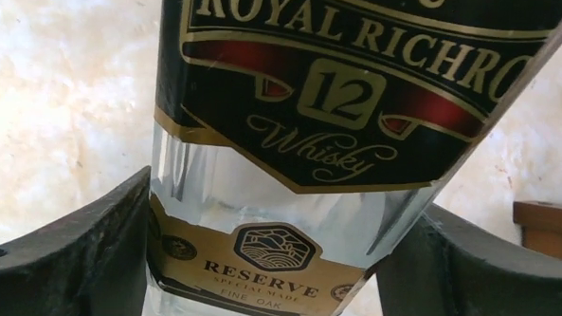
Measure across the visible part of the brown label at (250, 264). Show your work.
Physical size ≈ 5.3 cm
Edges: (149, 239), (355, 291)
Size in the image = √((355 - 149)² + (291 - 239)²) = 212 px
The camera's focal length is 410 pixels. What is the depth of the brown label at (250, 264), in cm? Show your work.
Depth = focal length × physical size / size in the image = 410 × 5.3 / 212 = 10.2 cm
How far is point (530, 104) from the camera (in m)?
0.29
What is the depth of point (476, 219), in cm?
26.7
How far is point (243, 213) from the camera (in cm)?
8.6
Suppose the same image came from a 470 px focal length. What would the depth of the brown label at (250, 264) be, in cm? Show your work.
Depth = focal length × physical size / size in the image = 470 × 5.3 / 212 = 11.8 cm
